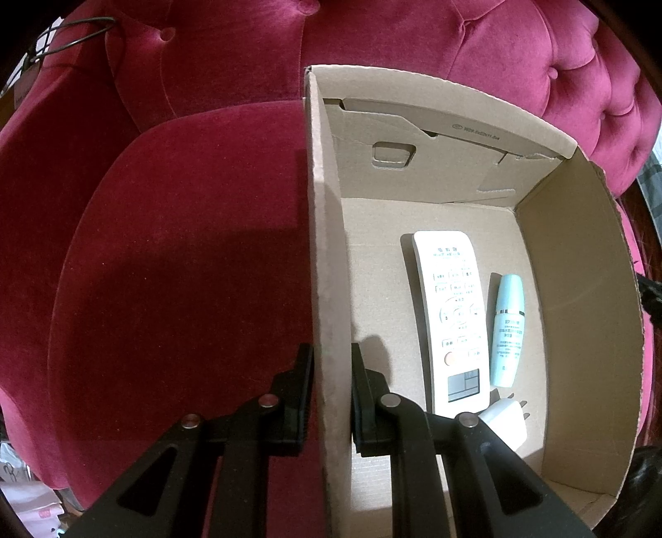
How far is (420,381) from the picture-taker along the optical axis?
0.162 meters

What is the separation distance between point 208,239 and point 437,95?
19.3 centimetres

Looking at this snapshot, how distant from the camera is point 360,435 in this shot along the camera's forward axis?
0.067 meters

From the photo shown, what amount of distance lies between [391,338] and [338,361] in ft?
0.364

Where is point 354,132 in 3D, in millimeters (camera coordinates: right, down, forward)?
(18, -95, 137)

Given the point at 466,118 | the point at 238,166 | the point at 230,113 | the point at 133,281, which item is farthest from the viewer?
the point at 230,113

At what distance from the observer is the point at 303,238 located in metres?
0.192

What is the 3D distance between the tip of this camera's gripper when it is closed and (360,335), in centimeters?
4.6

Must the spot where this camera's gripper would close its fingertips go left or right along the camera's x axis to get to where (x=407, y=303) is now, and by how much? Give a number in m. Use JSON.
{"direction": "right", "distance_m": 0.059}

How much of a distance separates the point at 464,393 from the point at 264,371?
0.449 ft

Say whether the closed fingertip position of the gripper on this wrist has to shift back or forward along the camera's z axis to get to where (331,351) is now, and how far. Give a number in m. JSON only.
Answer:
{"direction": "back", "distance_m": 0.066}

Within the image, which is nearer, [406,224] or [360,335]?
[360,335]

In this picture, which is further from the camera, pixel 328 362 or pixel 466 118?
pixel 466 118

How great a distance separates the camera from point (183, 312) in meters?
0.170

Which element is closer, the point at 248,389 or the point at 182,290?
the point at 248,389

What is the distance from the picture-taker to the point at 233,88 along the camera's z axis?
0.802 ft

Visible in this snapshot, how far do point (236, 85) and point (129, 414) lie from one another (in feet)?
1.243

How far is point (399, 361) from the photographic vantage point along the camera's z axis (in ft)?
0.544

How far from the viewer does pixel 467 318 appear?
0.155 metres

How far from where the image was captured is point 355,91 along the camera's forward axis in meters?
0.107

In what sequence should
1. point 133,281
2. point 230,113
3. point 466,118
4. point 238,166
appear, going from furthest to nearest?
point 230,113 > point 238,166 > point 133,281 > point 466,118

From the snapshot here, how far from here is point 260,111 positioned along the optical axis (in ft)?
0.841

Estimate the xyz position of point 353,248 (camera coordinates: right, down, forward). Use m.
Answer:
(0.021, -0.028, 0.189)

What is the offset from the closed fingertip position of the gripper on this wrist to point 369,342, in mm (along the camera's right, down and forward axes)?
(29, 3, 38)

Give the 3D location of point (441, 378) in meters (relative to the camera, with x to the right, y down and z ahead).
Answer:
(0.075, 0.060, 0.148)

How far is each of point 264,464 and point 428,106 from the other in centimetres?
17.9

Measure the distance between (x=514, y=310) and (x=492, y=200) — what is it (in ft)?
0.366
